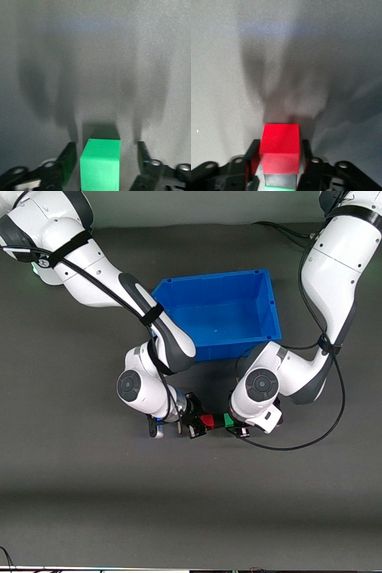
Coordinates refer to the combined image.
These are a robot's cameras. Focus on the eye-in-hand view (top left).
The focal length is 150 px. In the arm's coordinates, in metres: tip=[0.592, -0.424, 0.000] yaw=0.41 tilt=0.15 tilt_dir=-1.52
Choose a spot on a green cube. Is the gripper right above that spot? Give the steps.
Green cube: pixel (100, 164)
Going straight down, the gripper lands at: (106, 155)
Error right in the image: about 0.000 m
Error up in the image: about 0.017 m (measured parallel to the ground, though from here the point appears below the landing spot)
Image right, in the arm's axes = (cos(yaw), sin(yaw)) = (cos(0.41), sin(0.41)) = (0.917, 0.399)
Image up, in the arm's axes = (-sin(yaw), cos(yaw)) = (-0.399, 0.917)
Move = error right * image right + error up * image up = 0.000 * (0.917, 0.399) + 0.017 * (-0.399, 0.917) = (-0.007, 0.016) m
Goal = tip + move = (0.592, -0.424) + (-0.007, 0.016) = (0.585, -0.408) m
Length of the move = sqrt((-0.007)^2 + 0.016^2) = 0.017 m
Lined up (within 0.02 m)? 0.017 < 0.02, so yes
